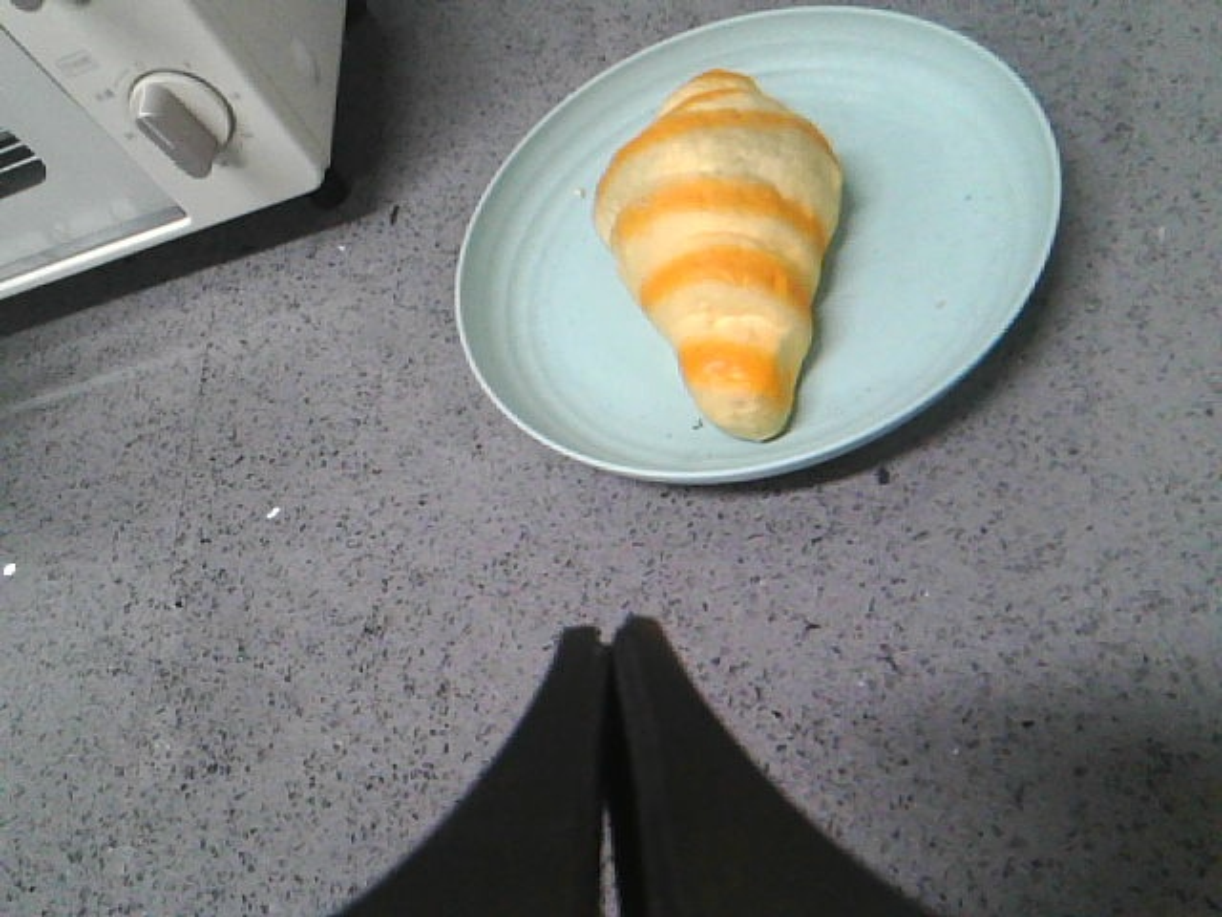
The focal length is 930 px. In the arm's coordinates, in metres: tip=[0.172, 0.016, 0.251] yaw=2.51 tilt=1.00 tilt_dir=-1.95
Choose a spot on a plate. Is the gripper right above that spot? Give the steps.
Plate: pixel (940, 134)
Where the gripper would land: (834, 869)
Gap right in the picture ≈ 0.073 m
Gap up in the picture ≈ 0.224 m
Picture right, in the arm's axes = (cos(yaw), sin(yaw)) = (cos(2.51), sin(2.51)) = (-0.807, 0.590)
Picture up, in the arm's axes = (-sin(yaw), cos(yaw)) = (-0.590, -0.807)
Move = gap right * picture right + gap up * picture up = 0.073 * (-0.807, 0.590) + 0.224 * (-0.590, -0.807) = (-0.191, -0.138) m
New position = tip + move = (0.172, 0.016) + (-0.191, -0.138) = (-0.019, -0.122) m
Distance to move = sqrt((-0.191)^2 + (-0.138)^2) = 0.236 m
Lined up (within 0.02 m)? 0.236 >= 0.02, so no
